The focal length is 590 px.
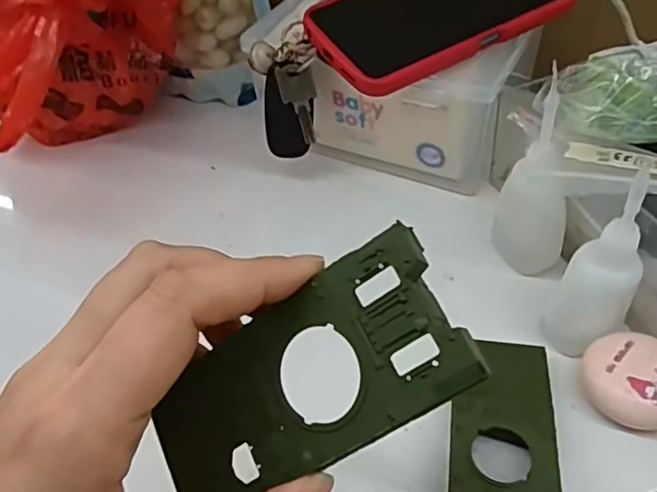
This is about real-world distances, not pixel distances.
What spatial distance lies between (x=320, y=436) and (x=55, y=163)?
16.44 inches

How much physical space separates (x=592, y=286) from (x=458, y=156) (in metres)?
0.14

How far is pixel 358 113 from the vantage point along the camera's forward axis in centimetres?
40.1

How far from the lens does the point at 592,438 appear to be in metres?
0.28

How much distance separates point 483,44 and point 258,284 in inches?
10.47

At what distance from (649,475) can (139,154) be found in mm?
415

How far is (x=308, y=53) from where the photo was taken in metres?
0.38

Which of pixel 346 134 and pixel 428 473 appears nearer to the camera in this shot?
pixel 428 473

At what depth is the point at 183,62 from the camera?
1.560 ft

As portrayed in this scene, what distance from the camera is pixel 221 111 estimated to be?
0.50 metres

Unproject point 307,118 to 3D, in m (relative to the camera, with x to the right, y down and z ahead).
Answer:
(-0.014, -0.086, 0.395)

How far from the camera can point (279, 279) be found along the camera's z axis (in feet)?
0.52

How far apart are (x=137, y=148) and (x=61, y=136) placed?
0.06 meters

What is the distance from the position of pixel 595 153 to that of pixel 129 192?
0.35 m

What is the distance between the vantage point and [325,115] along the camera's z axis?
16.27 inches

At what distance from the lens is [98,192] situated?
48.5 centimetres

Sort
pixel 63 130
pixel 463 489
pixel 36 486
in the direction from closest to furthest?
pixel 36 486, pixel 463 489, pixel 63 130

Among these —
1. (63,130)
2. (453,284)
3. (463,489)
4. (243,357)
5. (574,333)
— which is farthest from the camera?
(63,130)

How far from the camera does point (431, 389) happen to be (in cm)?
14.6

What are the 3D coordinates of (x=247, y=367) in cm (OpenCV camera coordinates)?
(-2.4, 3.6, 17.5)

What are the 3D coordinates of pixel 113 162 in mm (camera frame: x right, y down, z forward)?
(-178, -69, 484)

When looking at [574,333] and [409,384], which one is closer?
[409,384]
